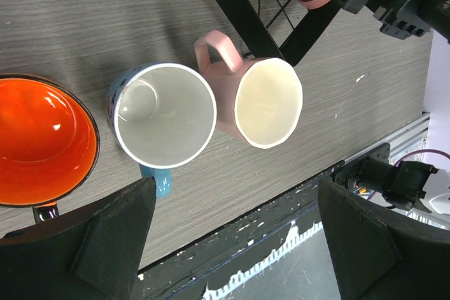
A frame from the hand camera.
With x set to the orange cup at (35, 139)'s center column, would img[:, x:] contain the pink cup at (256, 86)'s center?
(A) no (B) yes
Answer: B
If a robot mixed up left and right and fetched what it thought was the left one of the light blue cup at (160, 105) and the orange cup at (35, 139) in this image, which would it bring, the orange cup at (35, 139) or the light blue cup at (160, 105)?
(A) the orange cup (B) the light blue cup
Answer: B
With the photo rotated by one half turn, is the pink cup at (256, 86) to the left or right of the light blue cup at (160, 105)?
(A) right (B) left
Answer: B
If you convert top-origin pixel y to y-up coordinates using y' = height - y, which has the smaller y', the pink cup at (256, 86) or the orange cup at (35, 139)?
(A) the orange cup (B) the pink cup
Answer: A
